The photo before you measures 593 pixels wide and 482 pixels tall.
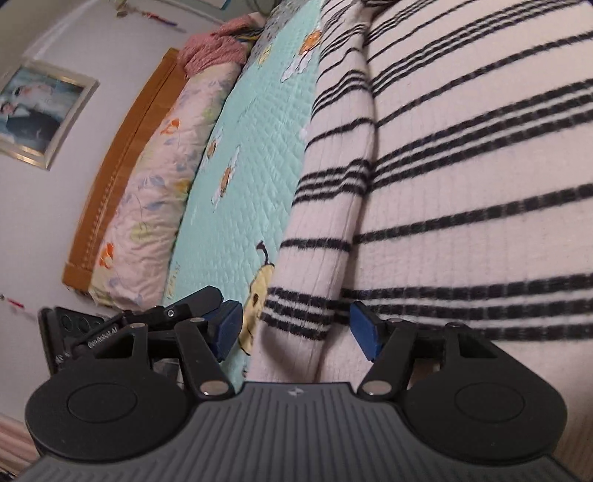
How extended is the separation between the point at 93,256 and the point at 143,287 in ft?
2.27

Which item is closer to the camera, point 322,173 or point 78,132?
point 322,173

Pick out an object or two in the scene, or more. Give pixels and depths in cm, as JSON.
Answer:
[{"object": "wooden headboard", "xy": [122, 148], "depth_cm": 132.2}]

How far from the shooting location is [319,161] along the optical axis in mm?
193

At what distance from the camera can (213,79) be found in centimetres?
105.5

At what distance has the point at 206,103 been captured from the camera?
1.01 metres

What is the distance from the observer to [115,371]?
0.06 metres

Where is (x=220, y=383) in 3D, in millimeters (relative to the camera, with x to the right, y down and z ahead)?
(-20, 36, 62)

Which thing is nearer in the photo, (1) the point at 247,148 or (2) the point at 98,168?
(1) the point at 247,148

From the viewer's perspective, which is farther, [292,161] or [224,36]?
[224,36]

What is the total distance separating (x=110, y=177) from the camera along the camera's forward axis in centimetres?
127.5

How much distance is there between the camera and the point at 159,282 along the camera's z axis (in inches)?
32.78

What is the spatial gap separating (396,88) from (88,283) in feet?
4.99

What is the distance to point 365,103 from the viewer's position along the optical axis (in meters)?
0.18

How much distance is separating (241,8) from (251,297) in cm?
269.5

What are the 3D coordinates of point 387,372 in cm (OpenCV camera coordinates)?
(2.4, 3.6, 6.7)

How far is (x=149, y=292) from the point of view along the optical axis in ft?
2.66

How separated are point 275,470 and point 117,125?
6.524ft
